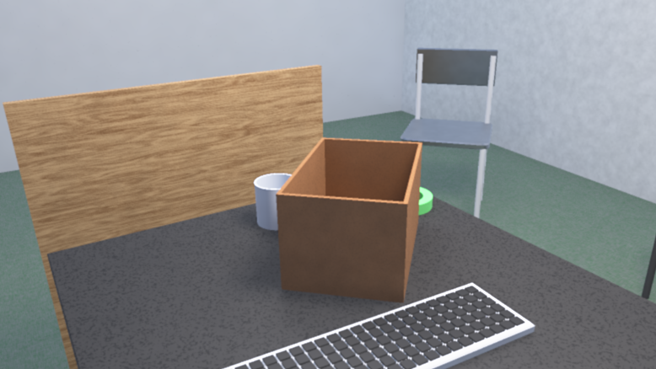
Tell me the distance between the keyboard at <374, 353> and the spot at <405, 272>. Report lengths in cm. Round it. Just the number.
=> 16
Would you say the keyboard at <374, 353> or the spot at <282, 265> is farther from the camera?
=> spot at <282, 265>
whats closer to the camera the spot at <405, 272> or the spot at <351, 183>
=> spot at <405, 272>
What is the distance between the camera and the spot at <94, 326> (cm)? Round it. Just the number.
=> 81
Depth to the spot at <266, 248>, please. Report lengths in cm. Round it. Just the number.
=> 103
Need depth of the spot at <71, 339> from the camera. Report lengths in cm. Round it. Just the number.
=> 78
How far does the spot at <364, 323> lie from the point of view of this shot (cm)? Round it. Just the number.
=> 78
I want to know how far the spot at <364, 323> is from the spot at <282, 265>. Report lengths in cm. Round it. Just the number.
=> 18
